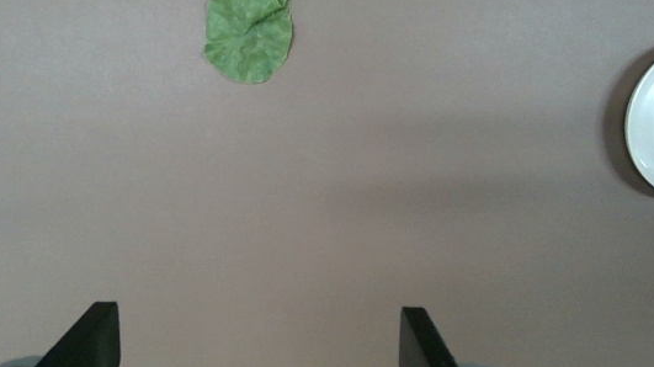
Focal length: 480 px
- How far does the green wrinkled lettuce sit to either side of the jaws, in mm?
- left 37 mm
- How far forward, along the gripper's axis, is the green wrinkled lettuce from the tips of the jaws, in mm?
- around 411 mm
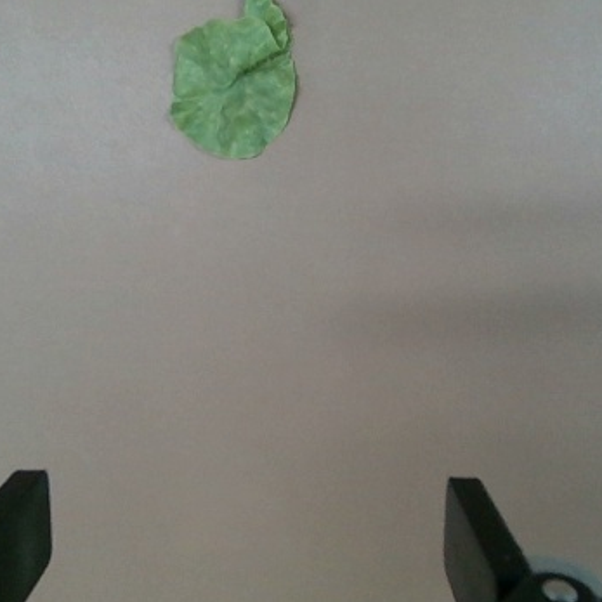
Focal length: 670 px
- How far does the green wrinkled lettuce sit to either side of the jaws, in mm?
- left 37 mm
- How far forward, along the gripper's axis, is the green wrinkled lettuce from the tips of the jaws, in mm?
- around 403 mm
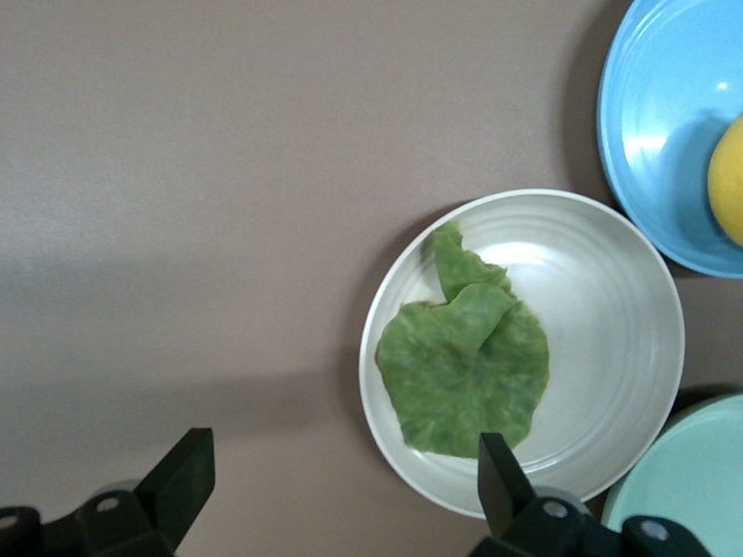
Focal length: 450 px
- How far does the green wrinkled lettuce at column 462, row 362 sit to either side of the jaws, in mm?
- right 61 mm
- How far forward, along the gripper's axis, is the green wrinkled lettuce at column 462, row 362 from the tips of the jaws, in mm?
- around 100 mm
